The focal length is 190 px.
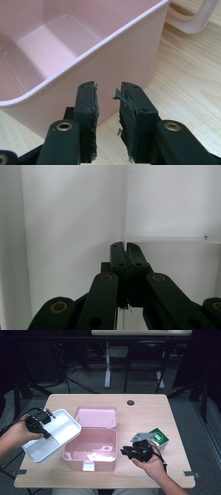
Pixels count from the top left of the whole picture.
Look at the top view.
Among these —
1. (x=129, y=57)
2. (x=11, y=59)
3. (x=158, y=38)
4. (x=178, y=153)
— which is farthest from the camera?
(x=11, y=59)

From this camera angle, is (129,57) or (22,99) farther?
(129,57)

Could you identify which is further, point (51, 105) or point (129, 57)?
point (129, 57)

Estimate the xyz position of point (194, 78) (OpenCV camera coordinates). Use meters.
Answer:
(0.104, -0.005, 0.247)

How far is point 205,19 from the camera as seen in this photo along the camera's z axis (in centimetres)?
23.6

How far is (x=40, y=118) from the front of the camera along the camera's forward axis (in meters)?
0.128

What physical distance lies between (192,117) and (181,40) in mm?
117

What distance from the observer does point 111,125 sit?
0.722ft

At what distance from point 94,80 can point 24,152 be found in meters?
0.143

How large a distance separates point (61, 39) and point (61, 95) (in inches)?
7.71

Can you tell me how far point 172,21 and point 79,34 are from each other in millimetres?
139

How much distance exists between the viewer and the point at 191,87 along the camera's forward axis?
0.240 meters

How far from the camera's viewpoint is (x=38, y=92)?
106 millimetres

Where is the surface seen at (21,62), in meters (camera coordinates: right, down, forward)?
(-0.138, -0.031, 0.279)

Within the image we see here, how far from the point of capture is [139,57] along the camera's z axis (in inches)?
6.65

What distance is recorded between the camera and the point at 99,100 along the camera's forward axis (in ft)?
0.567

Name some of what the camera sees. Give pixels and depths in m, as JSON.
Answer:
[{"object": "pink handle", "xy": [198, 16], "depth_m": 0.239}, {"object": "pink box wall", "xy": [116, 55], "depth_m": 0.125}]

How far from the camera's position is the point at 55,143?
0.060 meters
